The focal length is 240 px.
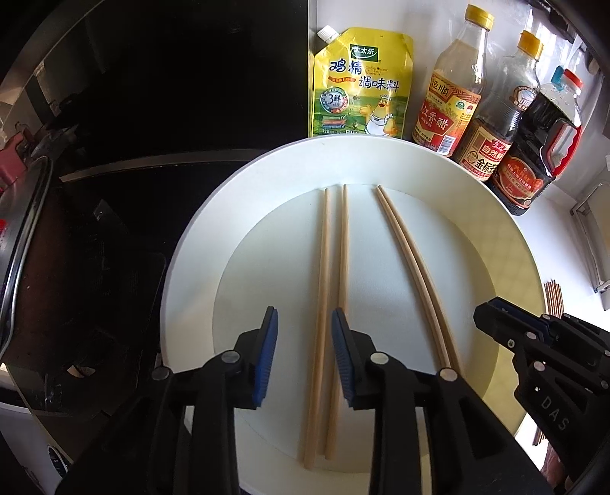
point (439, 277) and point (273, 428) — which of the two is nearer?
point (273, 428)

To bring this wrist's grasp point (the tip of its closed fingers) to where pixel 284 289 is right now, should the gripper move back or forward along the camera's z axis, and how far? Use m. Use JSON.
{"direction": "forward", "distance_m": 0.051}

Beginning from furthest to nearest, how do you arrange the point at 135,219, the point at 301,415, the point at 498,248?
the point at 135,219 → the point at 498,248 → the point at 301,415

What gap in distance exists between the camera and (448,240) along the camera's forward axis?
0.203m

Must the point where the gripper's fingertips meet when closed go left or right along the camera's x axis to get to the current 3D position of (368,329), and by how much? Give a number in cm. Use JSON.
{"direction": "right", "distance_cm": 4.8}

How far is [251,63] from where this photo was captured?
17.2cm

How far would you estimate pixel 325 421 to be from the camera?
0.134 m

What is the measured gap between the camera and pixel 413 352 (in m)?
0.157

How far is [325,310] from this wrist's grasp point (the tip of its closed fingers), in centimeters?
4.4

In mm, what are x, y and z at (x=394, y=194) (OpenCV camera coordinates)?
(93, -63, 224)

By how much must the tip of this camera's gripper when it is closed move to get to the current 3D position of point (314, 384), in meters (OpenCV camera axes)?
(0.007, 0.056, 0.015)

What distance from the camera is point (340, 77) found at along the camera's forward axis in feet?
0.730

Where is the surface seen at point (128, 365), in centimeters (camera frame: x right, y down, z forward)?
(-15.4, 9.7, 14.4)

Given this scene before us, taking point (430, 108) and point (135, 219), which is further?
point (135, 219)

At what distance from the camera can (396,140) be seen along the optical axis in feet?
0.602

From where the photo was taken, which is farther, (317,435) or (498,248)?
(498,248)

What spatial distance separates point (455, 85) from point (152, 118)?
376mm

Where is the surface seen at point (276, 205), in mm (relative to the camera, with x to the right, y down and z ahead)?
(-26, -46, 214)

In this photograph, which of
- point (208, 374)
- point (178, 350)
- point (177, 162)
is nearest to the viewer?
point (208, 374)

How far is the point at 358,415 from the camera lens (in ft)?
0.447

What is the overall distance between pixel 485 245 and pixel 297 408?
228 millimetres

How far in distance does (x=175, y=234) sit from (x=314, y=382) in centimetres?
20.5

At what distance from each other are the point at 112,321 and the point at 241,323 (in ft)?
0.378

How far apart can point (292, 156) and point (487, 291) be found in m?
0.225

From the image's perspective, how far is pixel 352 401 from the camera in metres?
0.066

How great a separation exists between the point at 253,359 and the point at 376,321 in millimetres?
117

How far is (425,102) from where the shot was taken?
0.212m
